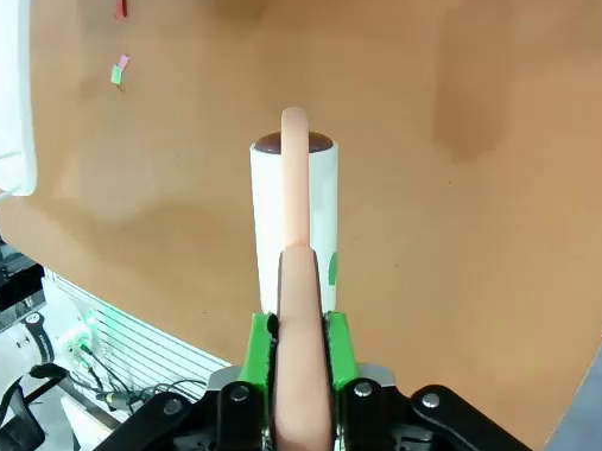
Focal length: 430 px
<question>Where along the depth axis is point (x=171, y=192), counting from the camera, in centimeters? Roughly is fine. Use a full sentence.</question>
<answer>Point (x=171, y=192) has a depth from the camera of 55 centimeters.</answer>
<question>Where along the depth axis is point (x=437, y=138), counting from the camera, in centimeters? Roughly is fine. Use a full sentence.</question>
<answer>Point (x=437, y=138) has a depth from the camera of 37 centimeters.</answer>
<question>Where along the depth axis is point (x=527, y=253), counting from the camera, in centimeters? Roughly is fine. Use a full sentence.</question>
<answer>Point (x=527, y=253) has a depth from the camera of 36 centimeters.</answer>
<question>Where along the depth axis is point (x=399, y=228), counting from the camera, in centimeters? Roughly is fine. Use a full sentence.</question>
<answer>Point (x=399, y=228) has a depth from the camera of 42 centimeters.</answer>
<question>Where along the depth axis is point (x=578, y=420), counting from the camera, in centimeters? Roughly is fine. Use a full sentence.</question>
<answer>Point (x=578, y=420) has a depth from the camera of 116 centimeters.</answer>
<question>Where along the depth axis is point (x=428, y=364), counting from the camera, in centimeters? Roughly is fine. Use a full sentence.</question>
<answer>Point (x=428, y=364) has a depth from the camera of 45 centimeters.</answer>
